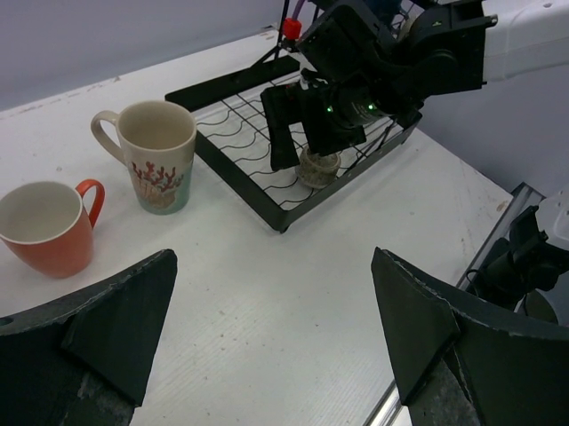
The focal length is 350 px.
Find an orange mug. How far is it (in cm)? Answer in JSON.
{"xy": [46, 224], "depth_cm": 39.7}
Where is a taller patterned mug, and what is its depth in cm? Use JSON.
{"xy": [156, 130], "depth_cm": 45.8}
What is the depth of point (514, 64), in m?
0.29
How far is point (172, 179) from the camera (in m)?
0.44
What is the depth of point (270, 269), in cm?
48.8
